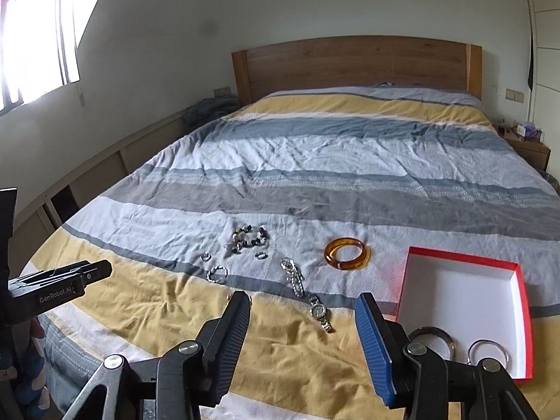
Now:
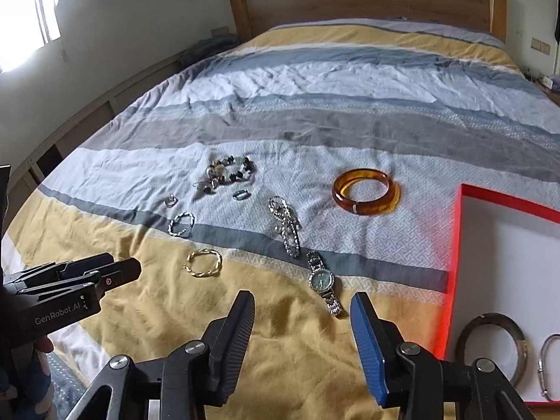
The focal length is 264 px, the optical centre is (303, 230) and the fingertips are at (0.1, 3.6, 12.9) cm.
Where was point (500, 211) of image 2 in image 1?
[441, 262]
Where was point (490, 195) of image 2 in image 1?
[431, 252]
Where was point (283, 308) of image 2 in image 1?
[294, 327]
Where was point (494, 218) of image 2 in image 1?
[436, 267]
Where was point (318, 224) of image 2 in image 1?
[315, 276]
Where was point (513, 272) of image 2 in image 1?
[449, 302]
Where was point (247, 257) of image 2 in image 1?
[269, 297]
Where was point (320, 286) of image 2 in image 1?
[317, 314]
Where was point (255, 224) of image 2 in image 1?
[273, 276]
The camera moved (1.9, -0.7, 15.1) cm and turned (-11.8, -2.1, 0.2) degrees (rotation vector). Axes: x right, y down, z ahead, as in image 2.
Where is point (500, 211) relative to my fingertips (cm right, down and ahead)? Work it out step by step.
In image 1: (441, 262)
Lens distortion: too large to triangulate
Depth by eye: about 23.2 cm
Right of the camera: about 22.0 cm
Down from the camera: about -2.2 cm
Offset = (right, down, depth) - fingertips = (22.0, -2.2, 23.2) - (0.1, 3.6, 12.9) = (21.9, -5.8, 10.3) cm
If I closed now, would that point be between the fingertips? no
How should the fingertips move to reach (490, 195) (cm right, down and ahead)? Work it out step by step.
In image 1: (431, 252)
Lens distortion: too large to triangulate
Depth by eye: about 22.9 cm
Right of the camera: about 20.2 cm
Down from the camera: about -3.9 cm
Offset = (right, down, depth) - fingertips = (20.2, -3.9, 22.9) - (0.1, 3.6, 12.9) = (20.1, -7.5, 10.0) cm
If I closed now, would that point be between the fingertips? no
